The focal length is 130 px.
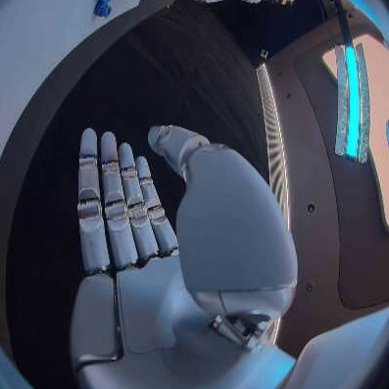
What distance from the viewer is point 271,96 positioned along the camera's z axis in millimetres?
2066

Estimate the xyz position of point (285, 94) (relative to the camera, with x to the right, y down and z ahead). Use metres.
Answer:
(1.706, -1.398, 1.817)

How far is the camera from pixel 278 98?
6.364 ft

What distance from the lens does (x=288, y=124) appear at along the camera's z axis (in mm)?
1760

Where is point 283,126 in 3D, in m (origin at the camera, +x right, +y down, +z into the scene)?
(1.532, -0.883, 1.839)

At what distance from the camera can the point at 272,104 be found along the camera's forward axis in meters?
2.039

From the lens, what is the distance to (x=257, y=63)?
2.325 m

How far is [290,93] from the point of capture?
1.728 metres

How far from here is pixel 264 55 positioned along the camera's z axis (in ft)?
6.840

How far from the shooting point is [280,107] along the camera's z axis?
1.902 m

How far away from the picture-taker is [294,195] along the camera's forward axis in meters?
1.579
